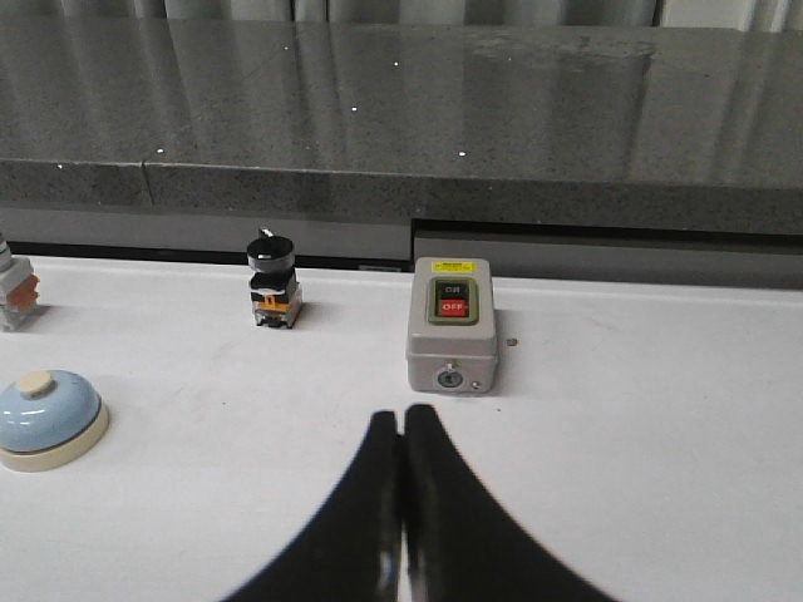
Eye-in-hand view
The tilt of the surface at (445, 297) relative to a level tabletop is 3°.
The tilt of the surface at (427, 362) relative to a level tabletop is 88°.
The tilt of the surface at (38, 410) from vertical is 59°.
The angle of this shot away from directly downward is 56°.
